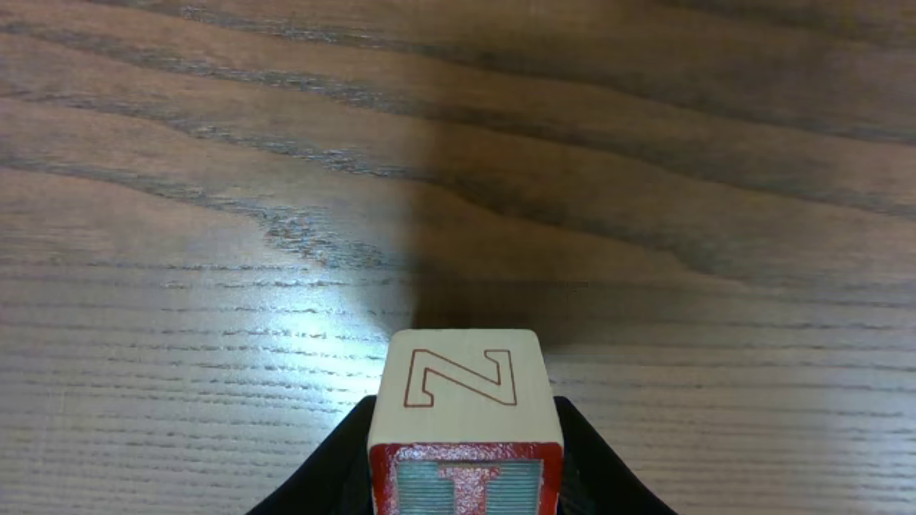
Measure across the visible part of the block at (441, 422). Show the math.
Physical span ~ 2.9 cm
Opposite edges: (372, 422), (558, 422)
Span in the image = 558 - 372 = 186 px
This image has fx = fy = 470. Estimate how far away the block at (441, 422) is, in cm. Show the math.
Depth = focal length * physical span / span in the image = 470 * 2.9 / 186 = 7.3 cm
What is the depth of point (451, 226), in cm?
10.2
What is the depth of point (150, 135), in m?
0.10
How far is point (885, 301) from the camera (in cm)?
10.6
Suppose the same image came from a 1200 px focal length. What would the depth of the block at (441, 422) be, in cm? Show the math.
Depth = focal length * physical span / span in the image = 1200 * 2.9 / 186 = 18.7 cm
